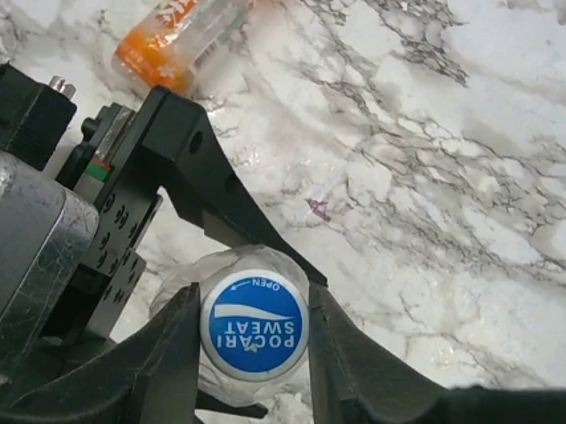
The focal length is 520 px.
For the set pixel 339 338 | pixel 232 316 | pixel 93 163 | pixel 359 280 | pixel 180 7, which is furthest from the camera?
pixel 359 280

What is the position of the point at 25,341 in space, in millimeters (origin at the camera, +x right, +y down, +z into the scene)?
(-51, 25, 100)

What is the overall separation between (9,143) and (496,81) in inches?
17.71

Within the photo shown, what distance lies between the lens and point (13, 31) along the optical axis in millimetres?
496

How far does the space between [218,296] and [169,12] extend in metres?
0.35

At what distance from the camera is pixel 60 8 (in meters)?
0.49

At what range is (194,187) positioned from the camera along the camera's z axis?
0.584 ft

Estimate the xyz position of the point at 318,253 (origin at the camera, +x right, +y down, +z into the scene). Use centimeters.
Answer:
(3.1, 3.7, 45.9)

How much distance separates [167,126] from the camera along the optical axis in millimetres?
161

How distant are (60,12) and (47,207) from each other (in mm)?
468

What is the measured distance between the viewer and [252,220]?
20.8cm

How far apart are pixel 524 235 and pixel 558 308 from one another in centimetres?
6.9

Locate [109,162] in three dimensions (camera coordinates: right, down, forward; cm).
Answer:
(-5.3, -1.5, 15.8)

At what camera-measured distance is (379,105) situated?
0.47 metres

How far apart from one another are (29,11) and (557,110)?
49.5 centimetres

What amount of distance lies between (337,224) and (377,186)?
0.05m

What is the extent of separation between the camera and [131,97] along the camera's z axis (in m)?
0.48

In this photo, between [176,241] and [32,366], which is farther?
[176,241]

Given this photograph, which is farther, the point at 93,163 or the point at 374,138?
the point at 374,138

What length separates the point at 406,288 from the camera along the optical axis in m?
0.45

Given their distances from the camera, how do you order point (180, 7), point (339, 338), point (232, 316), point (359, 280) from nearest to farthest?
1. point (339, 338)
2. point (232, 316)
3. point (180, 7)
4. point (359, 280)

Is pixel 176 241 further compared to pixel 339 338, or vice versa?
pixel 176 241

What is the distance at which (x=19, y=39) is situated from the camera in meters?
0.49
